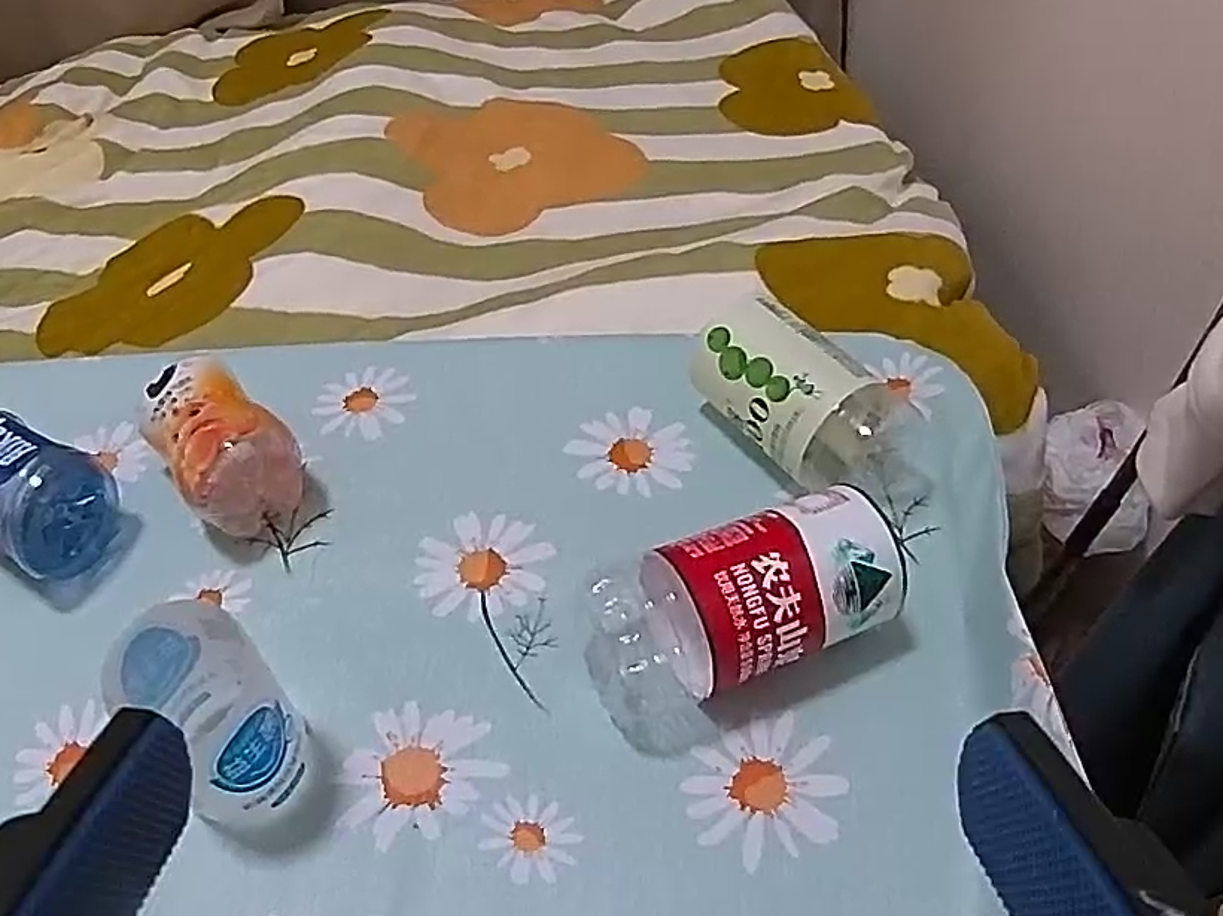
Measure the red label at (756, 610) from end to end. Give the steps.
Physical size ≈ 5.7 cm
Edge pixels: (722, 527), (780, 666)
Size in the image = √((780 − 722)² + (666 − 527)²) = 151 px
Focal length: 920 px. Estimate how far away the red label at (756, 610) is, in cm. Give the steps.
Distance = focal length × physical size / size in the image = 920 × 5.7 / 151 = 34.7 cm
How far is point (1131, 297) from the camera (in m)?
0.780
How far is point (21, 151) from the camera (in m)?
1.086
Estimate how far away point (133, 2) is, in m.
1.370
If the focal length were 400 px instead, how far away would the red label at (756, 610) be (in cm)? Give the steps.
Distance = focal length × physical size / size in the image = 400 × 5.7 / 151 = 15.1 cm
